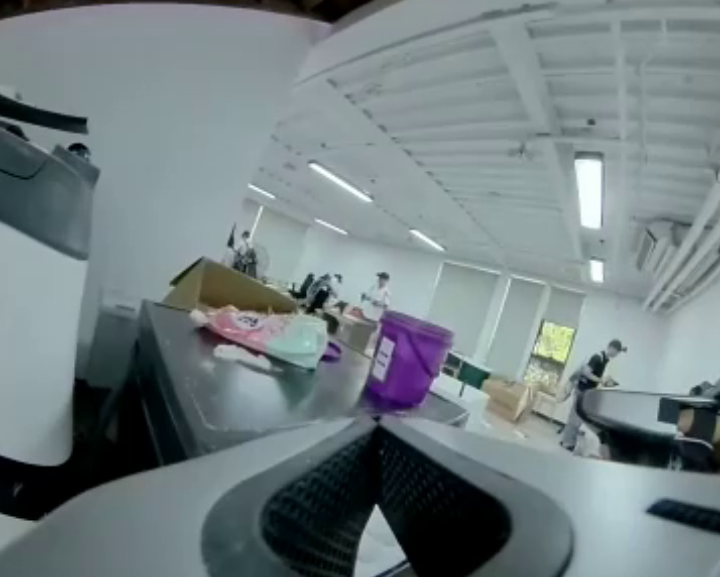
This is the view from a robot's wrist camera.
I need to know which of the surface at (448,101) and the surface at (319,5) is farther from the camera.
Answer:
surface at (448,101)
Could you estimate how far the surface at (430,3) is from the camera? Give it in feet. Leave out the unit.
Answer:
3.4
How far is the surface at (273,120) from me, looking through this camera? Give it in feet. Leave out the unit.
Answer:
5.2
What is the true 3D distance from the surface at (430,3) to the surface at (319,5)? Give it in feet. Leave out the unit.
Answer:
2.4
